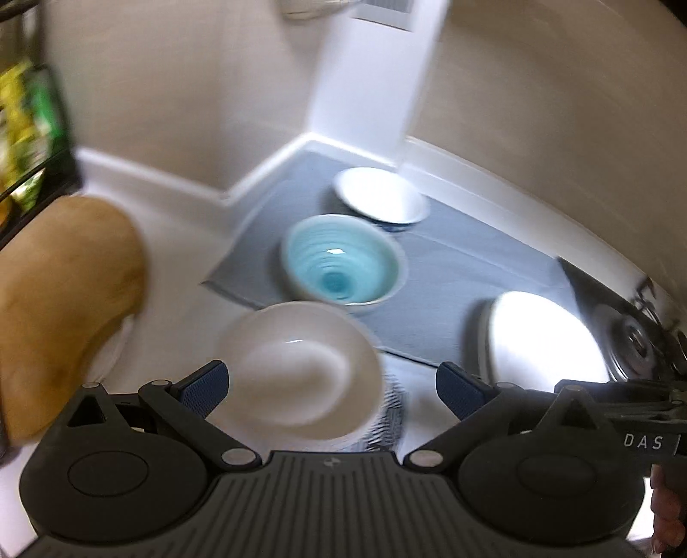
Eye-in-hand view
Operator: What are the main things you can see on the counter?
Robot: Bowls, a grey mat, a wooden board, a stove
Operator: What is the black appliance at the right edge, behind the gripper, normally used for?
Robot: Cooking food
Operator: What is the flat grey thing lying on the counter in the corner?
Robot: A mat
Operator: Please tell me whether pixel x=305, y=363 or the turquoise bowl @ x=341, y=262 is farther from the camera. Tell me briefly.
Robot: The turquoise bowl @ x=341, y=262, by depth.
